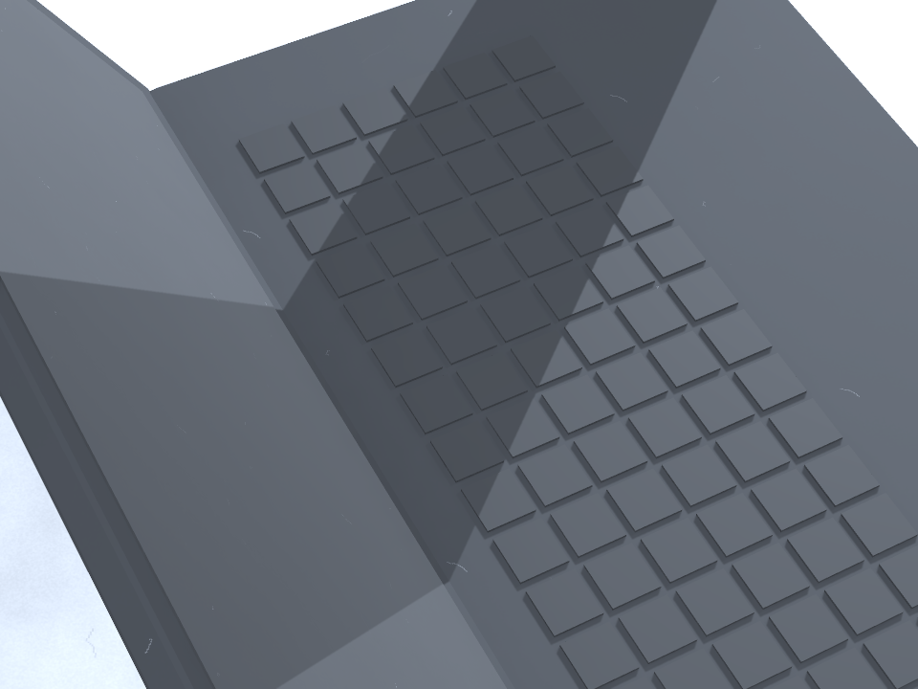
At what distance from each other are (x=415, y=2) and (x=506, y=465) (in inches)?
7.66

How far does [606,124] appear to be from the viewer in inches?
27.24

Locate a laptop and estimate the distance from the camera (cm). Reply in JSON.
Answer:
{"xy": [474, 349], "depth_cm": 63.1}

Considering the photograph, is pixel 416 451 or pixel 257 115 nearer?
pixel 416 451

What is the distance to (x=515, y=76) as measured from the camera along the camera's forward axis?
0.702m

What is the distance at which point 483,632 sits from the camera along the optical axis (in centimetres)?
57.4

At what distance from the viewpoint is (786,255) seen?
26.05 inches

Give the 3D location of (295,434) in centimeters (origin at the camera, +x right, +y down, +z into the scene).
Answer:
(-4.3, 2.4, 54.6)

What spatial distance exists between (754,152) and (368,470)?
0.187 m

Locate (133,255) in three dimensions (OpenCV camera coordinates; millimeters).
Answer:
(-83, -23, 530)

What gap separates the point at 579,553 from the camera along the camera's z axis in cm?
59.0

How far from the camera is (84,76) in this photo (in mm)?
621

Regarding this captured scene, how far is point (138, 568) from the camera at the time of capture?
38.4 cm

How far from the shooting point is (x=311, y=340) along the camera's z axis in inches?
24.86

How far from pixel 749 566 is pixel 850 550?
0.030 m

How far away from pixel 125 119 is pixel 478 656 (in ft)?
0.658

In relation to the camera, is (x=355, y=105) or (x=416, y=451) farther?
(x=355, y=105)
